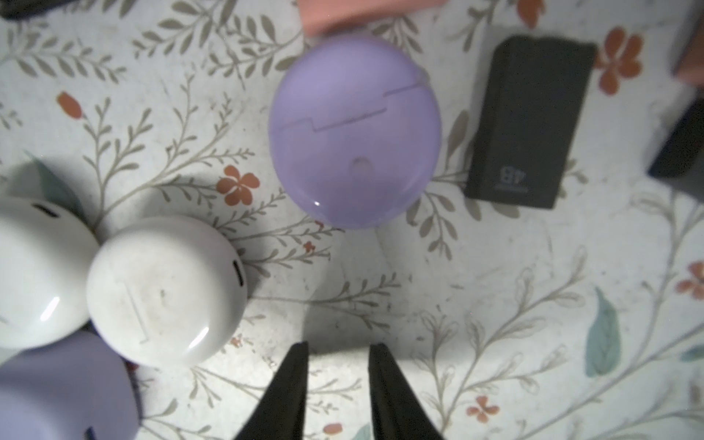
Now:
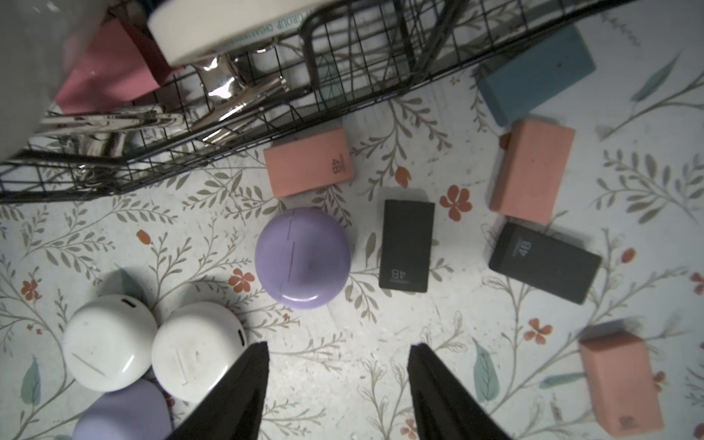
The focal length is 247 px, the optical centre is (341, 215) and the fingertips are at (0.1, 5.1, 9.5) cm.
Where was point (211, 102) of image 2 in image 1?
out of view
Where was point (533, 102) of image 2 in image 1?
out of view
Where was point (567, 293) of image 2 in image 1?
out of view
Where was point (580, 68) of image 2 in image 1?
out of view
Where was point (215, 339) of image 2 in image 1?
[193, 271]
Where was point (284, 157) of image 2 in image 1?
out of view
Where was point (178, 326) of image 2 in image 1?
[129, 248]
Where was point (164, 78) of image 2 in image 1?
out of view
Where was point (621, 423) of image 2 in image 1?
out of view
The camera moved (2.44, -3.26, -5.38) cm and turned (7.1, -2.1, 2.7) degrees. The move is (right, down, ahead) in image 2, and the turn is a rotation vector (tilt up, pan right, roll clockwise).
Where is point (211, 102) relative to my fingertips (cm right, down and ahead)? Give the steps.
In image 1: out of view, so can't triangulate
Depth by eye: about 12.4 cm
Right of the camera: about -6.5 cm
Down from the camera: about -5.3 cm
Offset = (right, down, depth) - fingertips = (-6.5, -5.3, 12.4) - (0.1, 5.1, 9.5) = (-6.6, -10.4, 2.9) cm
Between the fingers? no
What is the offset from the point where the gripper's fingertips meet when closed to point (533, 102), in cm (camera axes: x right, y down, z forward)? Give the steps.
In image 1: out of view, so can't triangulate
Depth by eye: about 11.8 cm
Right of the camera: about 9.2 cm
Down from the camera: about -5.1 cm
Offset = (right, down, depth) - fingertips = (9.2, -5.1, 11.8) - (0.1, 5.1, 9.5) = (9.1, -10.2, 2.3) cm
Between the fingers? no
